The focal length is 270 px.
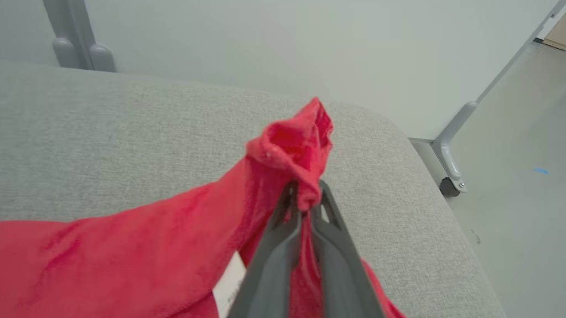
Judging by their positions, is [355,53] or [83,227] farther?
[355,53]

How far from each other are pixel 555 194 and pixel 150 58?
4.982 feet

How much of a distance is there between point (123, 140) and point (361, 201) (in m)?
0.23

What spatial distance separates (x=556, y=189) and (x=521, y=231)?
1.553 feet

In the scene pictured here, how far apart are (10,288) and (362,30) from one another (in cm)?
64.5

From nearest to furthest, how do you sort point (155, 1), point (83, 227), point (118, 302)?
1. point (118, 302)
2. point (83, 227)
3. point (155, 1)

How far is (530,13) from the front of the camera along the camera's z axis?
0.59 metres

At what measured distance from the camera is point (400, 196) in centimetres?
29.4

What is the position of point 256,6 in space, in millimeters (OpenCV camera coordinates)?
(-49, -292, 533)

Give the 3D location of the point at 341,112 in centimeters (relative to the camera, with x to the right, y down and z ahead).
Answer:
(8.2, -6.5, 38.0)

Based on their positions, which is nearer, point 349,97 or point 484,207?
point 349,97

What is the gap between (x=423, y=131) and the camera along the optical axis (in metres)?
0.85

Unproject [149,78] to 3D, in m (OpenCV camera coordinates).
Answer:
(-0.158, -0.095, 0.333)

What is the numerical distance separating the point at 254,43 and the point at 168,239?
0.52 m

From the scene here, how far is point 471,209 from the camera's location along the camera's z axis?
0.83 metres

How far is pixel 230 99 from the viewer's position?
33.2 centimetres

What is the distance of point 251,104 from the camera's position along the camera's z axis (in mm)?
335

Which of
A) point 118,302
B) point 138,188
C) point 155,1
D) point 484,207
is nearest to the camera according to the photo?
point 118,302

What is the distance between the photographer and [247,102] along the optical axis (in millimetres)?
336

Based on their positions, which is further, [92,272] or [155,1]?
[155,1]

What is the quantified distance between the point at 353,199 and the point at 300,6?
435 mm

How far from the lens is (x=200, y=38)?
1.864 ft

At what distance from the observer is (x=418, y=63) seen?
66.1 cm
